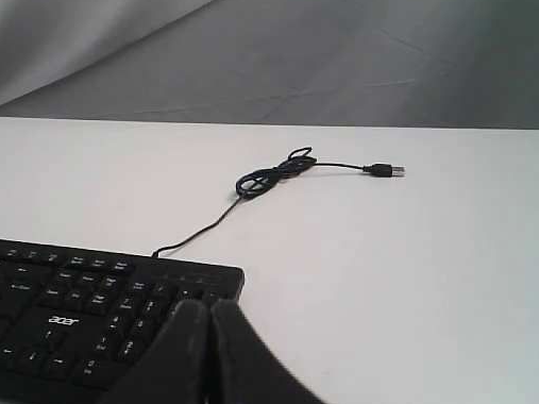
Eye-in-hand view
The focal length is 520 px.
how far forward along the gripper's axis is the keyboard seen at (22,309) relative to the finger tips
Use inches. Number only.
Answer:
9.2
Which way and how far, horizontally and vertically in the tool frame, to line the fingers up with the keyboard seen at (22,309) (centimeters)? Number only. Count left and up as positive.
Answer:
12.8, -12.0
